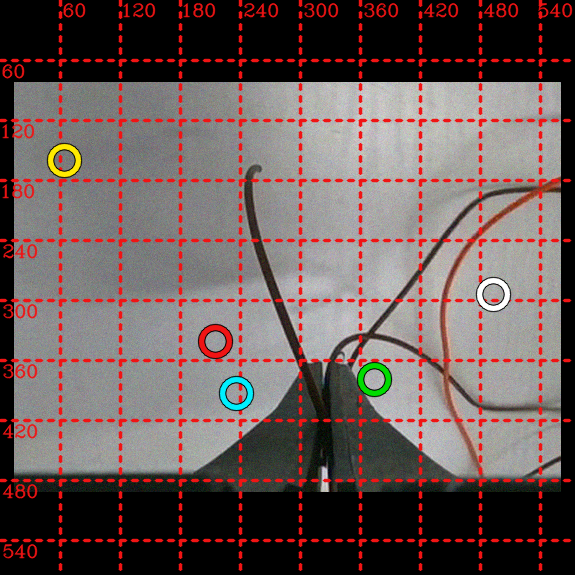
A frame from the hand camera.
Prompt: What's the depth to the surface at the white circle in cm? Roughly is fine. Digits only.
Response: 19

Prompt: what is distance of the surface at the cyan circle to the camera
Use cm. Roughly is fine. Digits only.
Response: 19

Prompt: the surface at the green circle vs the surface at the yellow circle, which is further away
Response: surface at the green circle

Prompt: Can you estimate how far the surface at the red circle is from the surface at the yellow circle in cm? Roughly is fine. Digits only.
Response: 7

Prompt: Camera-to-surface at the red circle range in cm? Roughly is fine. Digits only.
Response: 18

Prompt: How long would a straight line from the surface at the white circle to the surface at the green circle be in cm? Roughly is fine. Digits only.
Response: 5

